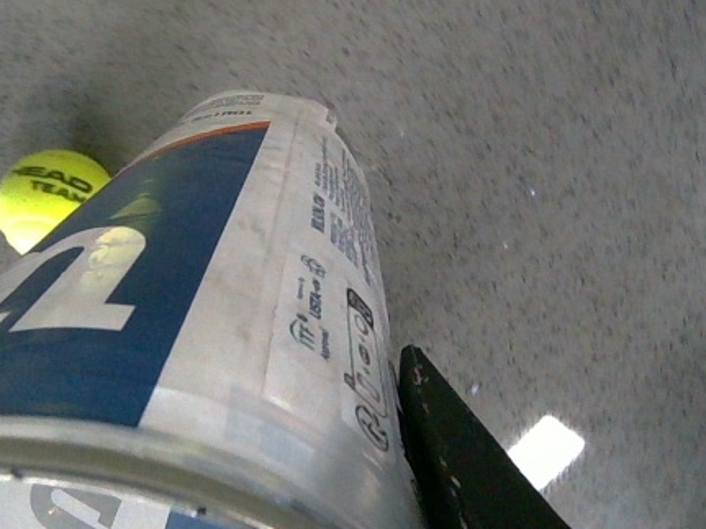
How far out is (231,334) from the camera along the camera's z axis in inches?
2.74

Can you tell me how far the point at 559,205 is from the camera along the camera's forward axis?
1.197 ft

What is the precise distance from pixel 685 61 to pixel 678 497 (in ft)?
0.830

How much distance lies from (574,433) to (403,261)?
0.479 feet

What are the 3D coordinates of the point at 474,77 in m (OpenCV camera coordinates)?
(0.065, -0.101, 0.351)

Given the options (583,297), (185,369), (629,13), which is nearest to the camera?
(185,369)

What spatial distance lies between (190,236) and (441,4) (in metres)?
0.300

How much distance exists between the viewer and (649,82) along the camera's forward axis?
1.121 ft

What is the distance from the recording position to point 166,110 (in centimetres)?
37.7

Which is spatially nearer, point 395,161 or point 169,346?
point 169,346

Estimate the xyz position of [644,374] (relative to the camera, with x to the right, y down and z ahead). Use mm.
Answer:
(167, 63, 385)

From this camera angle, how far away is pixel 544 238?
0.371m

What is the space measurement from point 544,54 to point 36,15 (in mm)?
292

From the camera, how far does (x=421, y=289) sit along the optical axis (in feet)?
1.269

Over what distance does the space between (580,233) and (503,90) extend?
90 millimetres

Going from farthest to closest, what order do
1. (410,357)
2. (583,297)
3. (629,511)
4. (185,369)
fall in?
(629,511), (583,297), (410,357), (185,369)

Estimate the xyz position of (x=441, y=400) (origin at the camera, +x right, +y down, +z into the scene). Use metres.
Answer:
(0.011, 0.017, 0.082)

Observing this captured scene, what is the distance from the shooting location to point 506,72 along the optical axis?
1.143 feet

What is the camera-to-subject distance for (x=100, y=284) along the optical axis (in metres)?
0.074

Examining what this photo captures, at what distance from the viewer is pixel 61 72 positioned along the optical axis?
378 mm

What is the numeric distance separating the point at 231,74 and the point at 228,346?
0.326 metres

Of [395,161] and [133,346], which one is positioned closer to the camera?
[133,346]

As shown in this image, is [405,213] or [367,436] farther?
[405,213]
